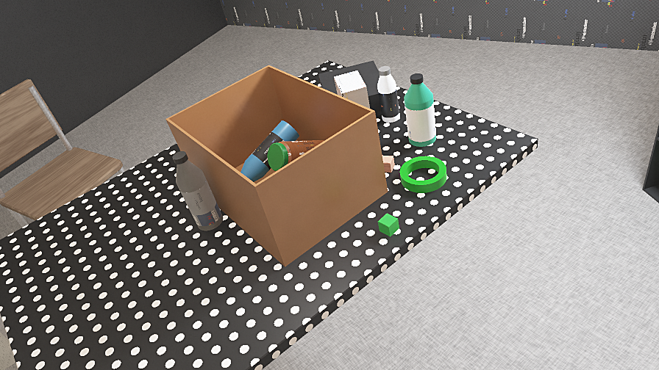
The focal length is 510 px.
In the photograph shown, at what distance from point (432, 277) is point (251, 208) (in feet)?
4.136

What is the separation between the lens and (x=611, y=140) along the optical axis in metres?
2.518

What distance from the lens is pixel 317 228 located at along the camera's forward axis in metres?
1.072

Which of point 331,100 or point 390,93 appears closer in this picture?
point 331,100

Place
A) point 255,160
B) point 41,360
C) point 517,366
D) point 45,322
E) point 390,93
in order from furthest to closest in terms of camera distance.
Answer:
point 517,366, point 390,93, point 255,160, point 45,322, point 41,360

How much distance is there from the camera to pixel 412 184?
114.3 cm

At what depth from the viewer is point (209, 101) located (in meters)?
1.238

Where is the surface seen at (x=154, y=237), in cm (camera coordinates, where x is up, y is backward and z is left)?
(-12.5, -121.2, 41.8)

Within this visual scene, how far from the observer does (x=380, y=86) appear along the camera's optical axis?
133.4 cm

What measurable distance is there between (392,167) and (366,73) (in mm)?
394

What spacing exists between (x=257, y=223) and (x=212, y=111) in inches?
14.35

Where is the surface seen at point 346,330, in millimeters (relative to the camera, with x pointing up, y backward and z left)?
(-566, -1969, -64)

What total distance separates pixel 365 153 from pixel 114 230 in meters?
0.665

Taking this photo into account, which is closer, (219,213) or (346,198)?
(346,198)

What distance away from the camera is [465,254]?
2144mm

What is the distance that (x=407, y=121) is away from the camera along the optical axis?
4.137ft

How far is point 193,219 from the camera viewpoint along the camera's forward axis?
1234 mm
